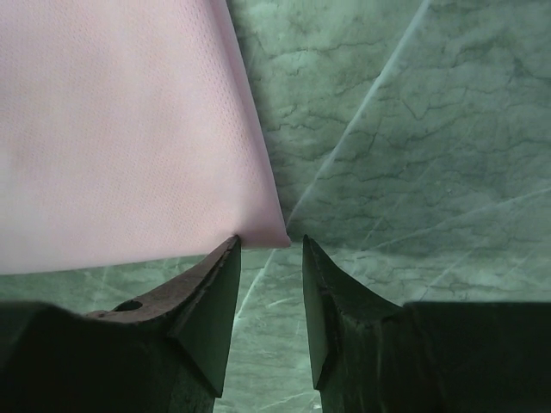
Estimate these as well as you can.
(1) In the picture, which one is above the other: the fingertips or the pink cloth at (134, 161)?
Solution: the pink cloth at (134, 161)
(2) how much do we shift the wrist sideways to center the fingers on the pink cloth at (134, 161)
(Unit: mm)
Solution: 55 mm to the left
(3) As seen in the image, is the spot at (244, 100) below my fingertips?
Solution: no
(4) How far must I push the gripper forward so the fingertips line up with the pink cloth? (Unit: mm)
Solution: 20 mm
